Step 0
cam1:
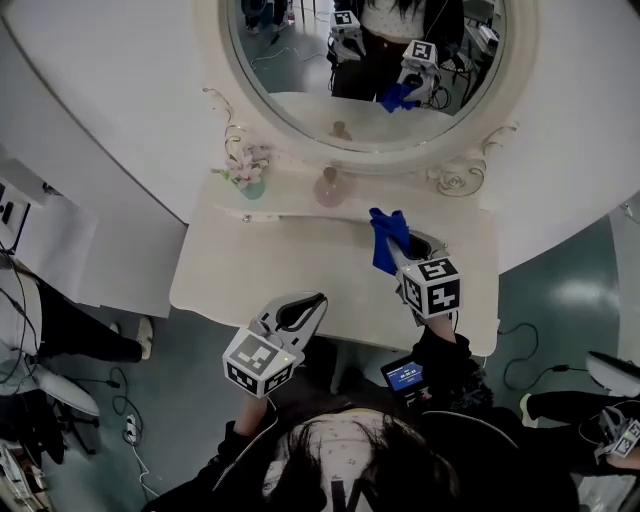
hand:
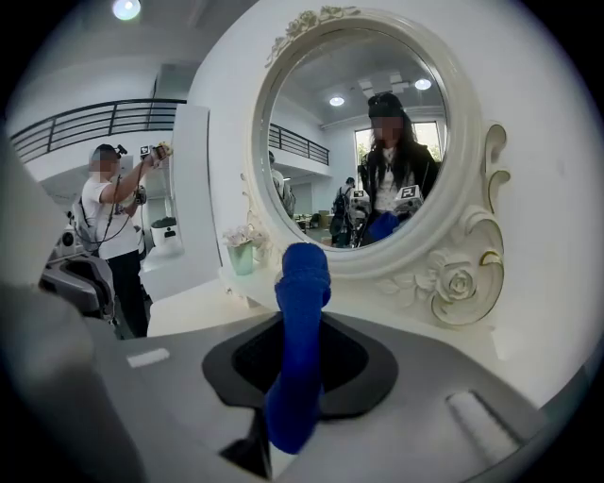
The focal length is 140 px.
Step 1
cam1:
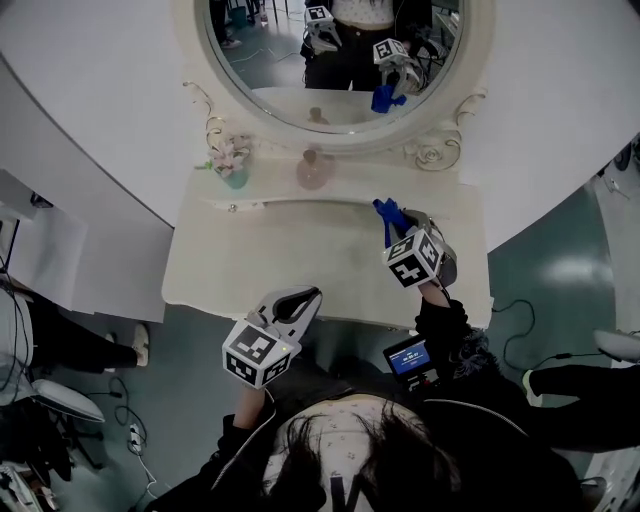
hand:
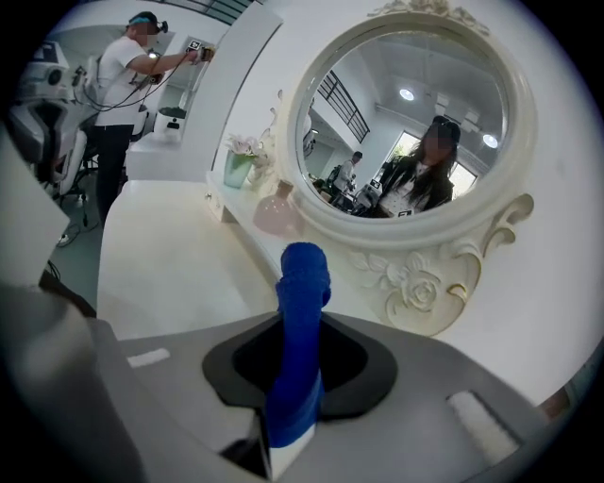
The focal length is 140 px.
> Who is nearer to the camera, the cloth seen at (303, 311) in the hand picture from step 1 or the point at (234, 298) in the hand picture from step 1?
cloth seen at (303, 311) in the hand picture from step 1
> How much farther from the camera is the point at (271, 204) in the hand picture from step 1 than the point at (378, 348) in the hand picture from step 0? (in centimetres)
22.6
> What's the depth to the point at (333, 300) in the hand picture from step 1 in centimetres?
22.9
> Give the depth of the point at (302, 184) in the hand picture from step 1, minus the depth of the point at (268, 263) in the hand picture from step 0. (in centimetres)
-13.8
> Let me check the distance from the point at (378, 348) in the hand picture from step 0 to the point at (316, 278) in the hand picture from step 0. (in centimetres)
5.7
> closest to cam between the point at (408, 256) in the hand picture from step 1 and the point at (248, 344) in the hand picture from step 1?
point at (248, 344) in the hand picture from step 1
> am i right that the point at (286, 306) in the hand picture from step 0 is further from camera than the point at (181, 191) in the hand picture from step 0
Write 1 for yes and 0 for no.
0
